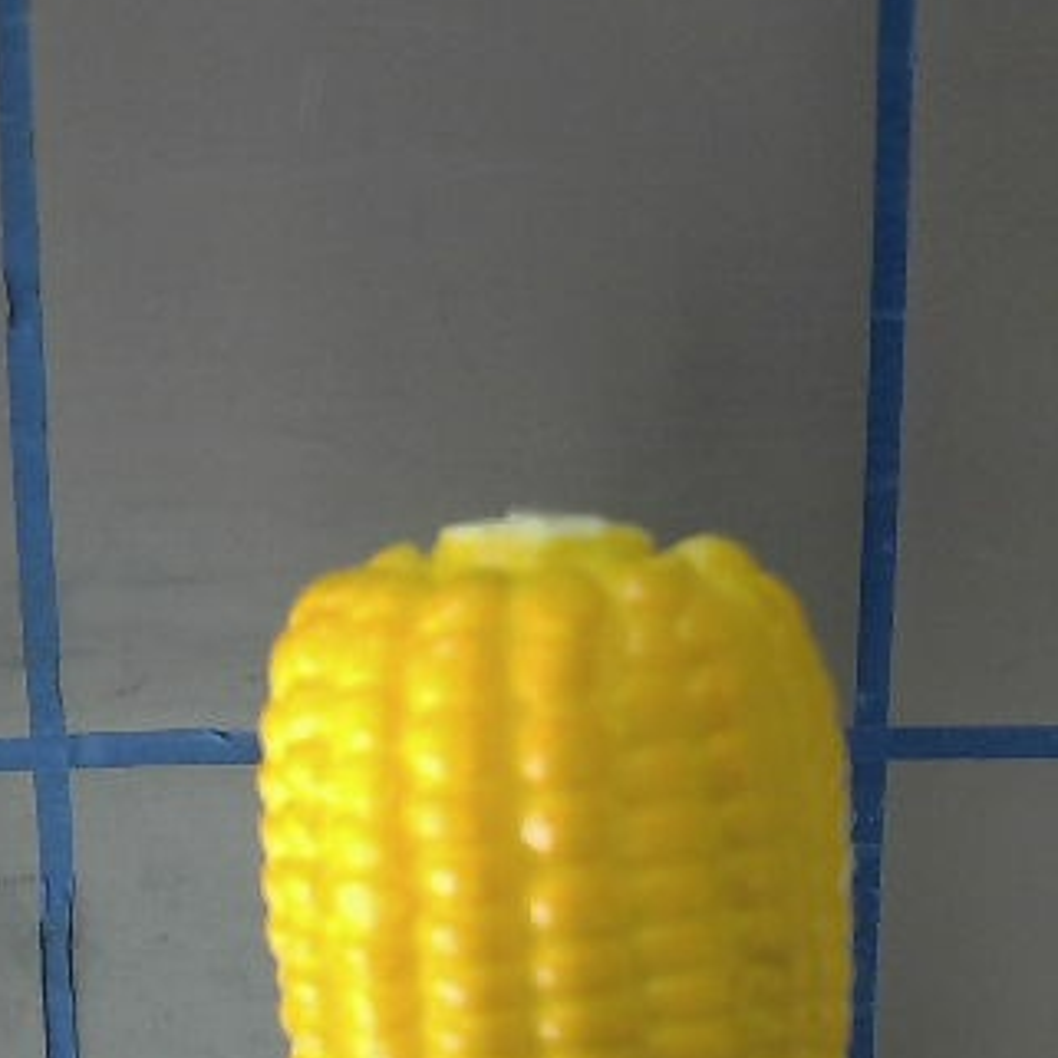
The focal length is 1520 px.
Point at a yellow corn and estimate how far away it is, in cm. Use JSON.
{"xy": [552, 776], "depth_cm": 11.4}
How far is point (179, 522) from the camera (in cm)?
43.4
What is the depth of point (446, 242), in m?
0.42
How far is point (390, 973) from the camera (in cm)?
11.9
